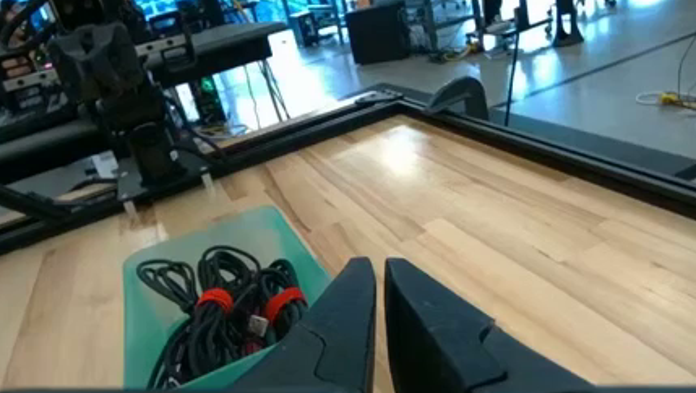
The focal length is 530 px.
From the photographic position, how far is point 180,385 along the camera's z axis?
0.269 m

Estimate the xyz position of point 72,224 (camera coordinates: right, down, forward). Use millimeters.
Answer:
(-360, 37, 669)

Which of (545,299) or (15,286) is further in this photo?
(15,286)

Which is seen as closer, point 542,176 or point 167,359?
point 167,359

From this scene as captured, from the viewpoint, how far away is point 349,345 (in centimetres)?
6.8

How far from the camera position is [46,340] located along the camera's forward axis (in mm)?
444

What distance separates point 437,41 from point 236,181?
14.016 feet

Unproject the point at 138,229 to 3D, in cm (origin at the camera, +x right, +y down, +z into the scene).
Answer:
(-25.0, 4.0, 61.7)

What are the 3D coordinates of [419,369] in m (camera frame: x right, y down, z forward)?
(0.011, 0.027, 0.083)

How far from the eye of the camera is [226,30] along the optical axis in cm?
118.4

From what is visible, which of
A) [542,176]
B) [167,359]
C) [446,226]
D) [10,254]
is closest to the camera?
[167,359]

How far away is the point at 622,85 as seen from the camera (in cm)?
301.9

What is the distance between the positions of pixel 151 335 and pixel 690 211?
40.4 cm

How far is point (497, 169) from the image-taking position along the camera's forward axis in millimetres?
551

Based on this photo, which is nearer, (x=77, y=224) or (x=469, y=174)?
(x=469, y=174)

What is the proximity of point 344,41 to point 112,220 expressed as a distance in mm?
4829

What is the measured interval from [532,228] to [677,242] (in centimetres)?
10.1

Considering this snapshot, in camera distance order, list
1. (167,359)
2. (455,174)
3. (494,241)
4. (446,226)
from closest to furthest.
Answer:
(167,359) → (494,241) → (446,226) → (455,174)

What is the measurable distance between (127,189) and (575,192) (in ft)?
1.808

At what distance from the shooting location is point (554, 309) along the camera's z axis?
1.129 feet

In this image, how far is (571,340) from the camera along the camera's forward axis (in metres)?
0.318

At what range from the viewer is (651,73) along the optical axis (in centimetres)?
310.1

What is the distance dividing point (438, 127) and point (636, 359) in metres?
0.448
